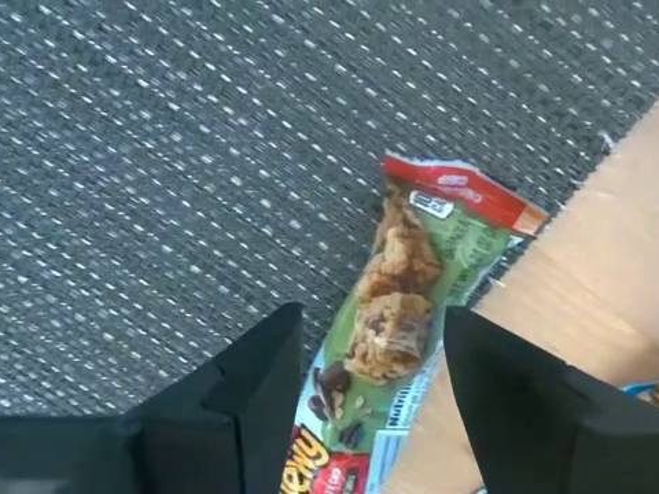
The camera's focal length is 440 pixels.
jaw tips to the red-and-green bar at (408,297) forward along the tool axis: 0.010m
